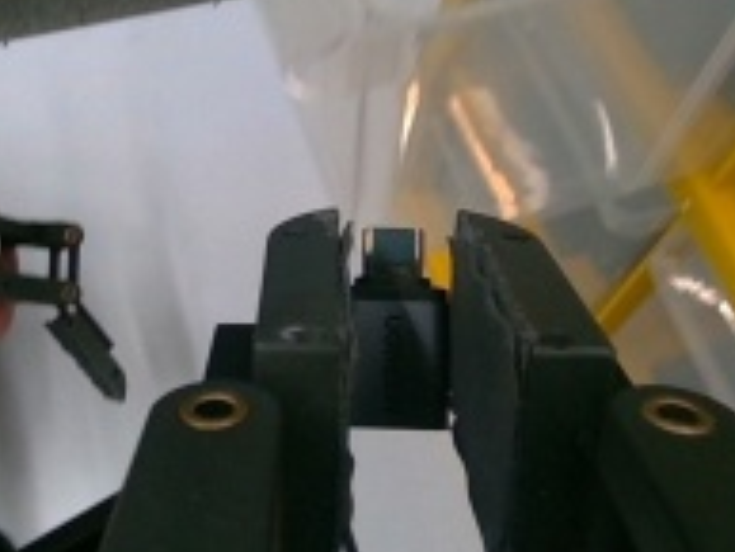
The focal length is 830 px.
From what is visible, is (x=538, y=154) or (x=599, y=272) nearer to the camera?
(x=538, y=154)

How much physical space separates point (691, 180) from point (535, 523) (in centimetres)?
14.3

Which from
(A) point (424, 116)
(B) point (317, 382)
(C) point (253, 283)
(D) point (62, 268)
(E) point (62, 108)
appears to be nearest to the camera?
(B) point (317, 382)

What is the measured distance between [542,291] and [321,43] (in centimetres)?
5.2

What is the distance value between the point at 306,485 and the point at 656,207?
159mm

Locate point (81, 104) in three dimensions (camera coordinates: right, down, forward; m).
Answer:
(-0.160, -0.096, 0.449)

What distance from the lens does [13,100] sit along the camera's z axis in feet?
1.461

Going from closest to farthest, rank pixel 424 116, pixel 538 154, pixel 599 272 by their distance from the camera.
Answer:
pixel 424 116, pixel 538 154, pixel 599 272

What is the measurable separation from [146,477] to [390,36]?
0.247 ft

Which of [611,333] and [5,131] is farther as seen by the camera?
[5,131]

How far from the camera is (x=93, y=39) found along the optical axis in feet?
1.534

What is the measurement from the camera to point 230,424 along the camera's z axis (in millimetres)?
68

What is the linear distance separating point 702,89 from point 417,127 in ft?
0.191

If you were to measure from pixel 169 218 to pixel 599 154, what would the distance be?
29.4 cm

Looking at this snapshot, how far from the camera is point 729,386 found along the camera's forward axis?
0.205 metres

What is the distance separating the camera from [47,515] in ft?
1.179

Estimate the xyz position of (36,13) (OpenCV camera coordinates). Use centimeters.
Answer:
(-50.9, -40.4, 121.5)

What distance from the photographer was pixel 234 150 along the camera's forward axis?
0.446 meters

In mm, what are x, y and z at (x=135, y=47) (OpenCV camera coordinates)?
(-136, -134, 469)

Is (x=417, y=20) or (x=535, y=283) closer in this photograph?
(x=535, y=283)

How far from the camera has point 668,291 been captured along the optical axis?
8.55 inches

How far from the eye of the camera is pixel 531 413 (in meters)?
0.075

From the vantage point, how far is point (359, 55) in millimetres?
116
